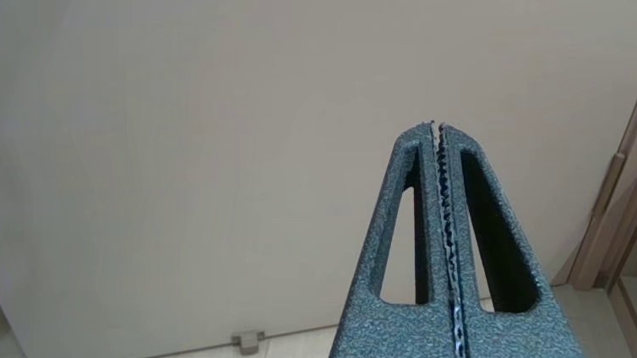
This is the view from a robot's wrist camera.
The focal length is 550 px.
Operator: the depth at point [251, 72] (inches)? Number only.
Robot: 24.8
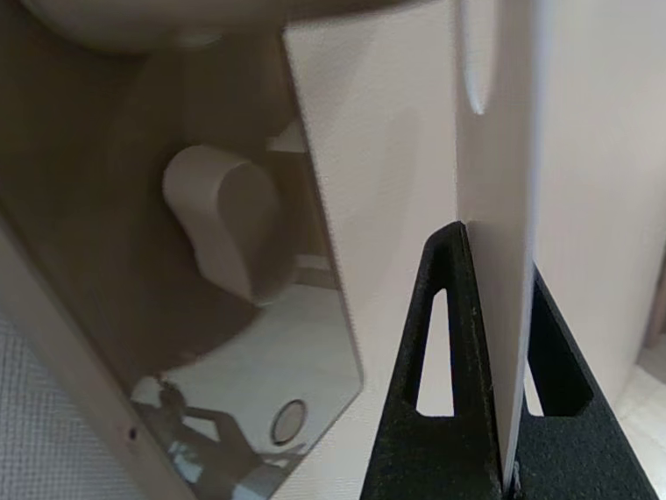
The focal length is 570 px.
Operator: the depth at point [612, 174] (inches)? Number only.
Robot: 24.4
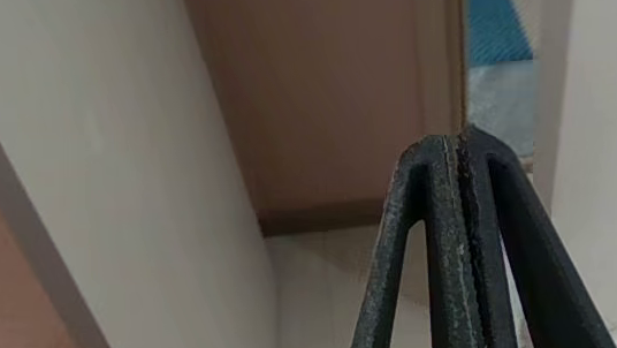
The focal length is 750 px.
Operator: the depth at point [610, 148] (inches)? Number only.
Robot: 25.4
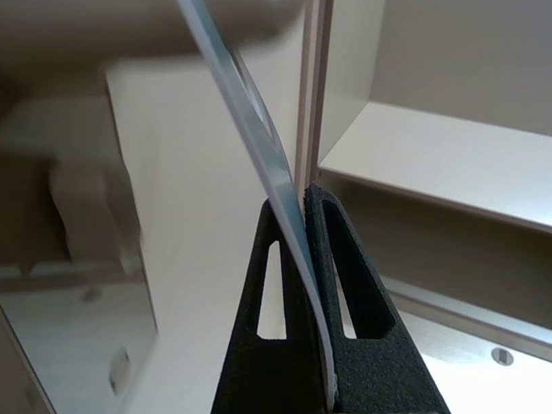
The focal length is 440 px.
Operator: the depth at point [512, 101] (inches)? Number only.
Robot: 48.1
